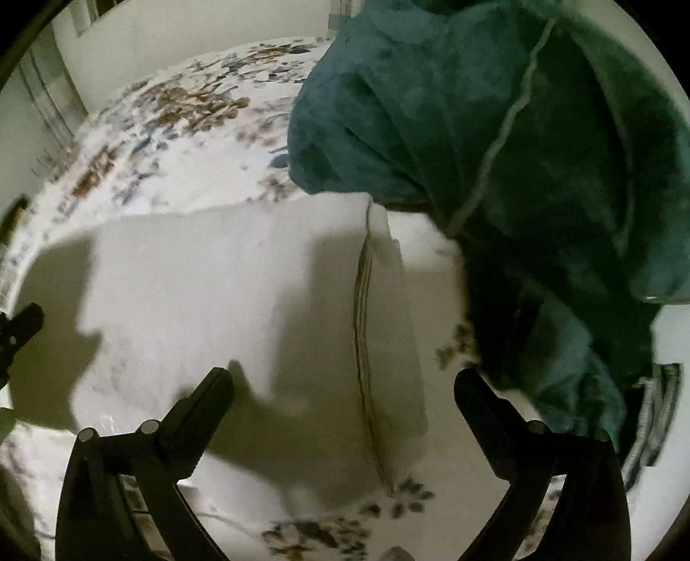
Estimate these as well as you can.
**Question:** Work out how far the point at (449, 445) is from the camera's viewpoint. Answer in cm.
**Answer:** The point at (449, 445) appears at a camera distance of 23.0 cm.

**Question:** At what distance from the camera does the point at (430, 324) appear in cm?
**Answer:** The scene depth at the point at (430, 324) is 27.6 cm.

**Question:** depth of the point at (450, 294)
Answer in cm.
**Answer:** The depth of the point at (450, 294) is 29.1 cm.

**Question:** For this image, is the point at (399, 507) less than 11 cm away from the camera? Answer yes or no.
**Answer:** No

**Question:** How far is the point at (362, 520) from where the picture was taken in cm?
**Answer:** The z-distance from the camera to the point at (362, 520) is 19.3 cm.

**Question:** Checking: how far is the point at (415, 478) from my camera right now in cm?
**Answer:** The distance between the camera and the point at (415, 478) comes out to 21.3 cm.

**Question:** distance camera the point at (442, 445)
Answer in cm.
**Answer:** The point at (442, 445) appears at a camera distance of 23.0 cm.

